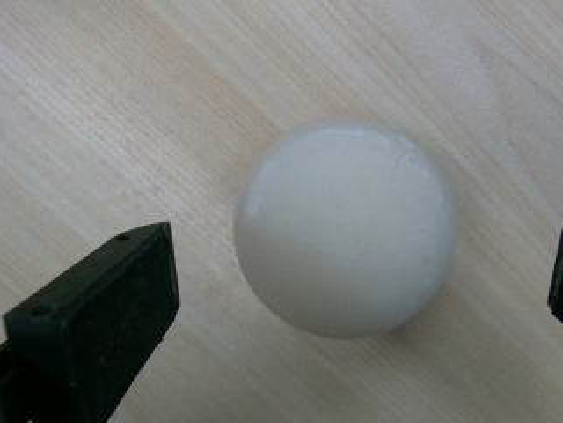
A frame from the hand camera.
> Can you estimate how wide the cream-white round soap ball at 345,221 actually is?
A. 13.4 cm
B. 6.6 cm
B
> Tell me the distance from the viewpoint to the cream-white round soap ball at 345,221.
A. 37.6 cm
B. 69.7 cm
C. 20.3 cm
D. 10.9 cm
D
